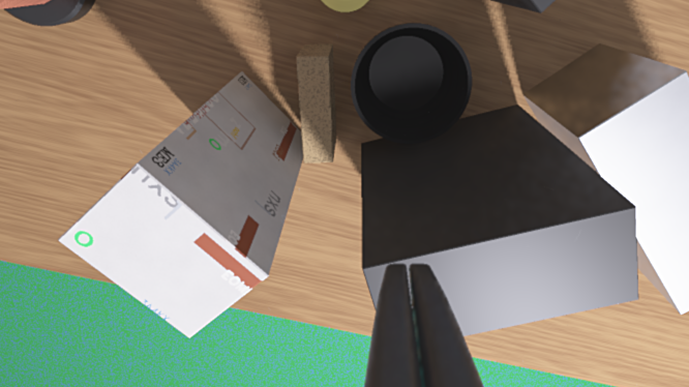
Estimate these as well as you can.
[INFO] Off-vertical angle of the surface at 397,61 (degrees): 90
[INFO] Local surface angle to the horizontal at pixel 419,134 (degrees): 82
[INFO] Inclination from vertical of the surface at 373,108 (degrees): 19
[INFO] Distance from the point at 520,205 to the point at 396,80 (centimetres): 20.3
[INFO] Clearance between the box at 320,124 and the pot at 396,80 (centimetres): 1.7
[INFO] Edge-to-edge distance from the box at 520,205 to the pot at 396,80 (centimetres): 0.5
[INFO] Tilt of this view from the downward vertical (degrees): 26
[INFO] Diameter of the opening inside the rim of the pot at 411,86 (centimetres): 9.8
